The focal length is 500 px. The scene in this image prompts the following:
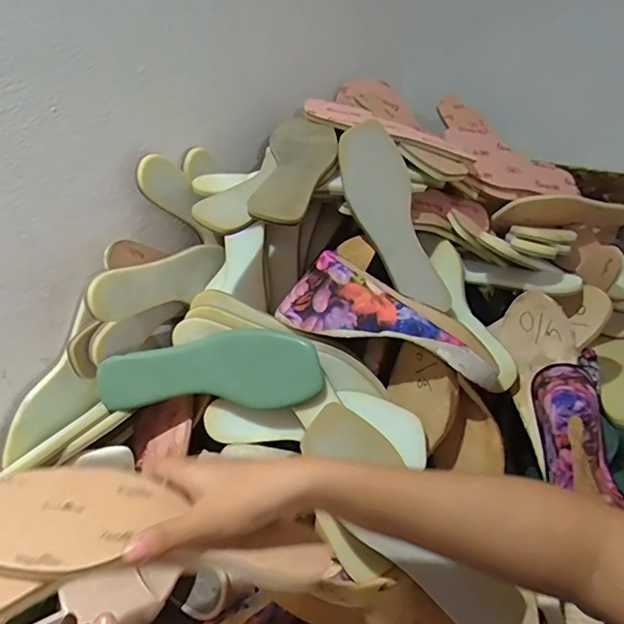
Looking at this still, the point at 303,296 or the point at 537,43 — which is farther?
the point at 537,43

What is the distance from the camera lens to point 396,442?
51.9cm

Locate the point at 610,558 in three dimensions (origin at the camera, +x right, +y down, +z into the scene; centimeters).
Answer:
(17.7, 14.6, 29.3)

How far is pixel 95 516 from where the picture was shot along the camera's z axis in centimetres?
33.2

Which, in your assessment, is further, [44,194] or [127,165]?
[127,165]

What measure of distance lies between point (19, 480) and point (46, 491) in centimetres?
2.3

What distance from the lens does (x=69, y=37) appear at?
0.47 meters

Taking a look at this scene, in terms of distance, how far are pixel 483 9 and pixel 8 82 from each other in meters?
0.66

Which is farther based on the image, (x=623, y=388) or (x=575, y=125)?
(x=575, y=125)

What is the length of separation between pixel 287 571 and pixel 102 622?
0.12m

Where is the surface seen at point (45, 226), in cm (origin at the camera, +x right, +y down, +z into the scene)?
(-26.6, -8.5, 50.5)

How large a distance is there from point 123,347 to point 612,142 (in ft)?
2.39

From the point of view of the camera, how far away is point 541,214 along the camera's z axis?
753mm

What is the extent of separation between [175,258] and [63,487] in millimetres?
286

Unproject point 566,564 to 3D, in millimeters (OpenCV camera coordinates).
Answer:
(156, 154, 303)

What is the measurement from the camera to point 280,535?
357 millimetres

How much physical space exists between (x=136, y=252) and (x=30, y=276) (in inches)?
4.27

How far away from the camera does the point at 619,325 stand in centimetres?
71.1

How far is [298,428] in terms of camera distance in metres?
0.53

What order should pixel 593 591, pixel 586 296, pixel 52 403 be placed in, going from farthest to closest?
1. pixel 586 296
2. pixel 52 403
3. pixel 593 591

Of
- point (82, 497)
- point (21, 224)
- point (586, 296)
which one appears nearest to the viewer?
point (82, 497)

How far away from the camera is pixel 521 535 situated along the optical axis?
1.033 ft

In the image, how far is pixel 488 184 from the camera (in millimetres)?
735
